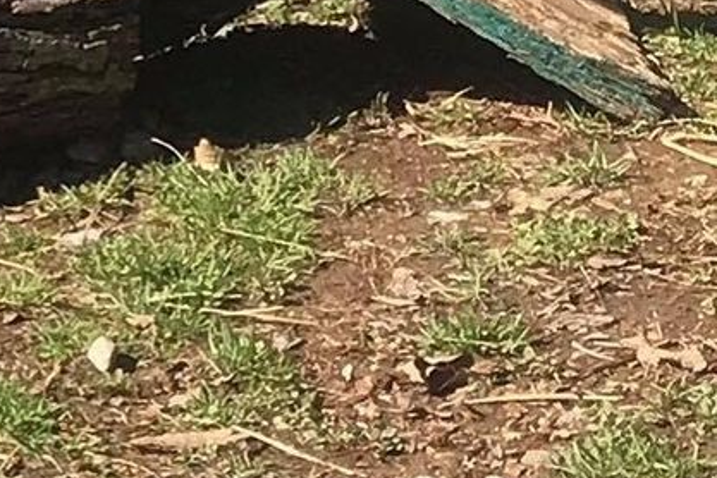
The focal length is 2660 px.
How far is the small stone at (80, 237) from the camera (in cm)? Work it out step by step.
Edge pixels: (57, 243), (103, 232)
True size ≈ 7.5 cm
Size in pixels = sqrt((103 - 57)^2 + (243 - 232)^2) = 47 px
Depth = focal length * true size / size in pixels = 2660 * 7.5 / 47 = 424.5 cm
